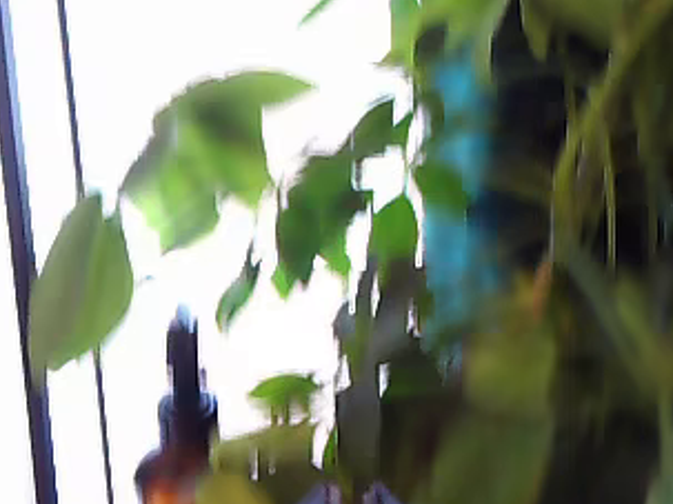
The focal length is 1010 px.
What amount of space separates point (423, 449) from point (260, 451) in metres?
0.067

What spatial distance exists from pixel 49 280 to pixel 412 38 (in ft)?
0.603

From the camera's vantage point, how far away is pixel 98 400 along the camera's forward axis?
0.520 m

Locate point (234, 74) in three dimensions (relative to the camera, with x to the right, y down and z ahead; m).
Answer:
(-0.038, -0.065, 0.375)

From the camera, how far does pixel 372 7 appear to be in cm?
47.3

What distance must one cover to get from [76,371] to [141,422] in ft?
0.478

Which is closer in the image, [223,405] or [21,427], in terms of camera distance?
[21,427]

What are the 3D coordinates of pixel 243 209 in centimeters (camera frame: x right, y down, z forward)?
(-4.3, -1.9, 46.4)

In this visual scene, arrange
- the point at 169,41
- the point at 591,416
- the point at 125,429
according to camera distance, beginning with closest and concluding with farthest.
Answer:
the point at 591,416 < the point at 169,41 < the point at 125,429

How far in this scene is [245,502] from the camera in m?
0.394

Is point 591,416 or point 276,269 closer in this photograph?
point 591,416

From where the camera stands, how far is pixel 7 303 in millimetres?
359

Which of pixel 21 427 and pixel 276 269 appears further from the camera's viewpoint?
pixel 276 269

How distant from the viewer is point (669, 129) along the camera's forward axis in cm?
39.3

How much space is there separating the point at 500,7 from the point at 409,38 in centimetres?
4.7

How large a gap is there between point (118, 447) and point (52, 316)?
18.8 cm

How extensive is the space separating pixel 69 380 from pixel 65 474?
0.131ft

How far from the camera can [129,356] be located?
1.688 feet

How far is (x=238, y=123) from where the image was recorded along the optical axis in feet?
1.317

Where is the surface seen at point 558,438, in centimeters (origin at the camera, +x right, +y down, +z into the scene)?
(8.0, 6.7, 36.1)

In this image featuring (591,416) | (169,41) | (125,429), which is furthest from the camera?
(125,429)

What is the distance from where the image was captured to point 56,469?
0.386m

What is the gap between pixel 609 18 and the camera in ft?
1.262
